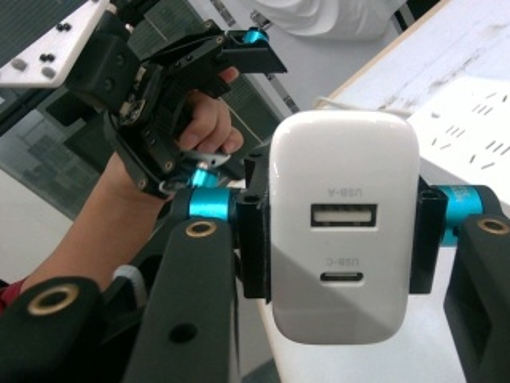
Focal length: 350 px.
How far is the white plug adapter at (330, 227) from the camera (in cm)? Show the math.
True size ≈ 3.4 cm
Endpoints: (271, 227), (413, 227)
Size in the image = 413 - 271 = 142 px
Distance from the camera = focal length · true size / size in the image = 350 · 3.4 / 142 = 8.4 cm
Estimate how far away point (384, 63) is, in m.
0.525
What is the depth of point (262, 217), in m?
0.085
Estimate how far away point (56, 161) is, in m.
1.857
